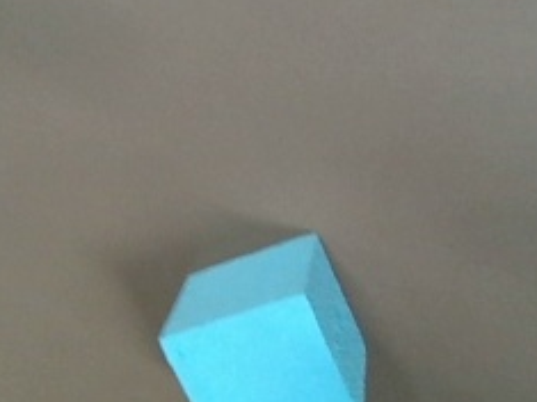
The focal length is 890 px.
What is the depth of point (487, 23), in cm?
34.5
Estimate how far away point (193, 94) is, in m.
0.371
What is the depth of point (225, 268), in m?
0.385
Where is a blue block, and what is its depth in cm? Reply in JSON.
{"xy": [266, 352], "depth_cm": 33.6}
